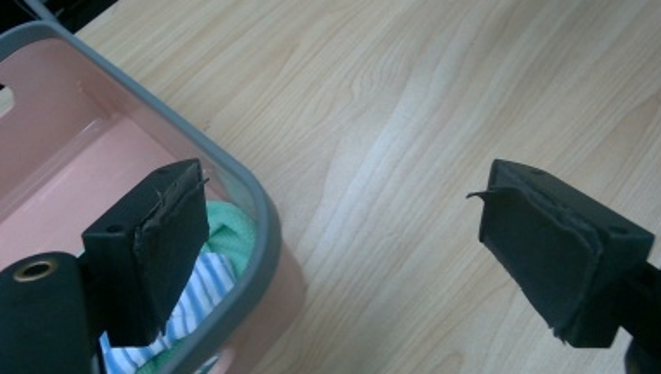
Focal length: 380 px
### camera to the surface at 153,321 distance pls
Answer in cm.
7.1 cm

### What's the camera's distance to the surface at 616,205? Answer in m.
0.203 m

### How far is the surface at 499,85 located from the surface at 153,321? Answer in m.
0.252 m

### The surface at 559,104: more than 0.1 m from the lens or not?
yep

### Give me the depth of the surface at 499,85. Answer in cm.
25.3 cm

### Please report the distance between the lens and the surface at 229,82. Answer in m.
0.307 m

